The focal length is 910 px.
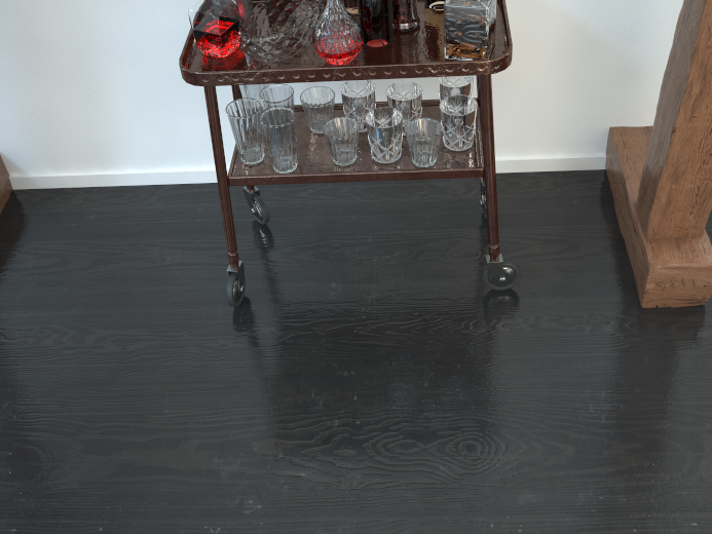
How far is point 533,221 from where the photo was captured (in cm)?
270

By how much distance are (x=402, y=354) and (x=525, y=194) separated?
0.75 m

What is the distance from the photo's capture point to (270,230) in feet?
9.07

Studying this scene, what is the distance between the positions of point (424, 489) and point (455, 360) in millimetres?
387

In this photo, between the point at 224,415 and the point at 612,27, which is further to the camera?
the point at 612,27

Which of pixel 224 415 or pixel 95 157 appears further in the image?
pixel 95 157

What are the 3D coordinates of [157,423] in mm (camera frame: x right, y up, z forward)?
(-487, -385, 2260)

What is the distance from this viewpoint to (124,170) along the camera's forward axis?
2961 millimetres

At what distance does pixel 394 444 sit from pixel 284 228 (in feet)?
2.85

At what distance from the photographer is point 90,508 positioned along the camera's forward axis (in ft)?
6.88

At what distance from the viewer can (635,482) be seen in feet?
6.66

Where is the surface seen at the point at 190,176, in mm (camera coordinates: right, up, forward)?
(-534, 294, 2952)

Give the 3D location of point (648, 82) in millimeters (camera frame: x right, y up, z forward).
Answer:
(859, 541, 2646)

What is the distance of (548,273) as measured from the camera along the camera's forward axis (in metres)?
2.53

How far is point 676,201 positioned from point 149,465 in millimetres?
1440

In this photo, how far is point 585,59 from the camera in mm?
2603

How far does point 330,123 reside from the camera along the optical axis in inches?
90.0

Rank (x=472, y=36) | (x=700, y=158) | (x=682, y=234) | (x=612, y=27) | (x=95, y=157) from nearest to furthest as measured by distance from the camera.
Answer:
(x=472, y=36), (x=700, y=158), (x=682, y=234), (x=612, y=27), (x=95, y=157)

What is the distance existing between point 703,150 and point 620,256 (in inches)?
19.8

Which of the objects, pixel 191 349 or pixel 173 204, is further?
pixel 173 204

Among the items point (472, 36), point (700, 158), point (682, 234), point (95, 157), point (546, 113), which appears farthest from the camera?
point (95, 157)

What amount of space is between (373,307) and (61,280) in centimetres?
93

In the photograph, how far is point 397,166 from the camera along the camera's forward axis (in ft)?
7.49
